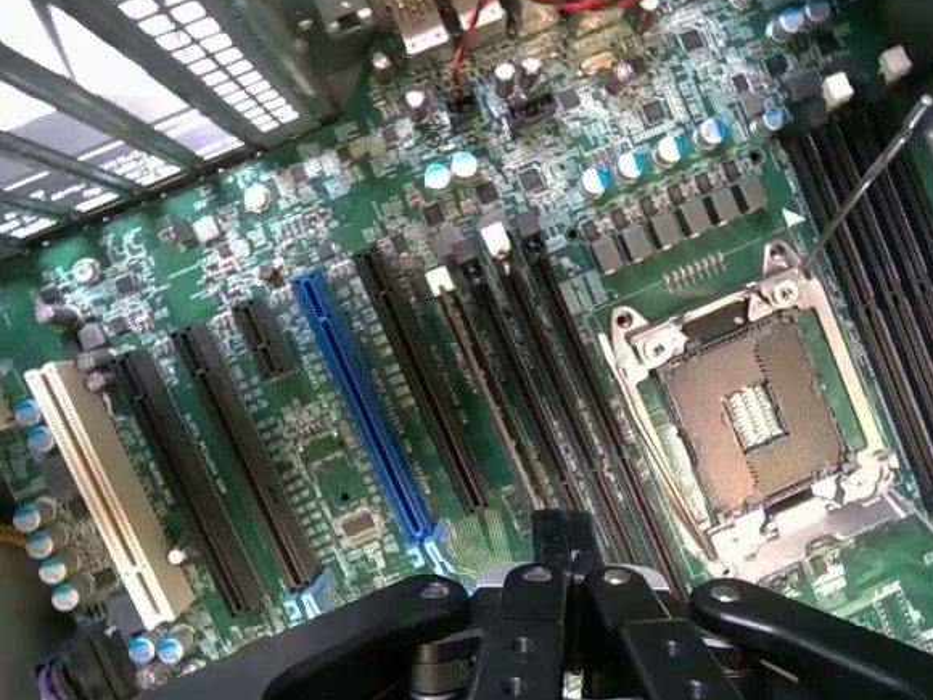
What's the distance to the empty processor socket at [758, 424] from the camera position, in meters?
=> ~0.213 m.
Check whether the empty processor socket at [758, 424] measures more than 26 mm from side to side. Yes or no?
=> Yes.
